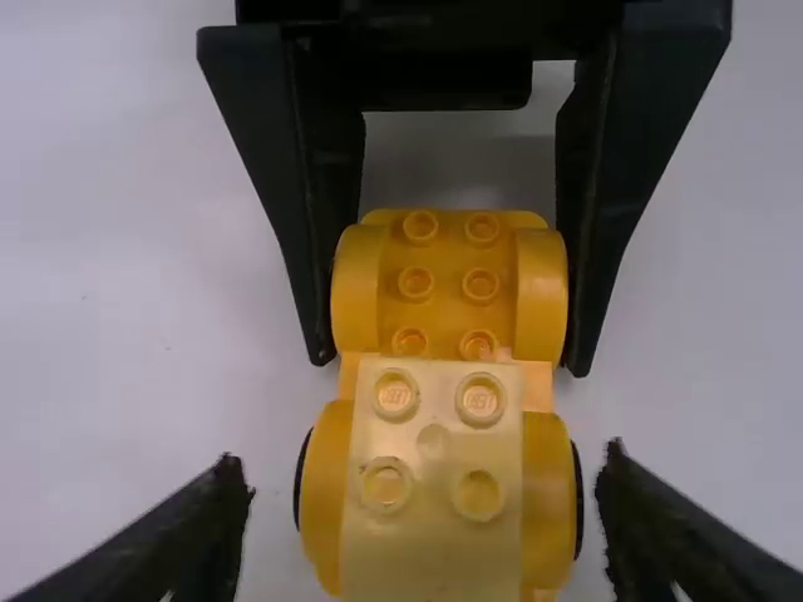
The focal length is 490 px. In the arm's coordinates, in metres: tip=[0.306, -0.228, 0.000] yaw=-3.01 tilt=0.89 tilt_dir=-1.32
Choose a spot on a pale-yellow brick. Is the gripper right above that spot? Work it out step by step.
Pale-yellow brick: at (433, 538)
Going straight down, the gripper lands at: (414, 483)
Offset right in the picture ≈ 0.004 m
Offset up in the picture ≈ -0.010 m
Picture right, in the arm's axes = (cos(yaw), sin(yaw)) = (cos(-3.01), sin(-3.01)) = (-0.991, -0.131)
Picture up, in the arm's axes = (-sin(yaw), cos(yaw)) = (0.131, -0.991)
Move = offset right × picture right + offset up × picture up = 0.004 × (-0.991, -0.131) + (-0.010) × (0.131, -0.991) = (-0.005, 0.009) m
Target = tip + move = (0.306, -0.228) + (-0.005, 0.009) = (0.301, -0.219) m
Distance to move = √((-0.005)² + 0.009²) = 0.010 m
Lined up (within 0.02 m)? 0.010 < 0.02, so yes
